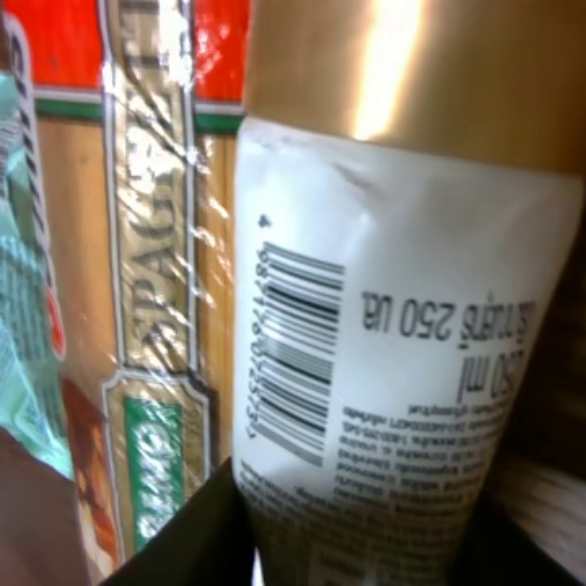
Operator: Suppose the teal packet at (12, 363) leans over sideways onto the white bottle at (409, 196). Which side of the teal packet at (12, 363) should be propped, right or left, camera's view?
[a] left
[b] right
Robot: b
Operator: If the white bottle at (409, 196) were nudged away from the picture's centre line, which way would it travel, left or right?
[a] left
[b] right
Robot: b
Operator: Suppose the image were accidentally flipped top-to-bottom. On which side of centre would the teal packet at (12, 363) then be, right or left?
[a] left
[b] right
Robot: a
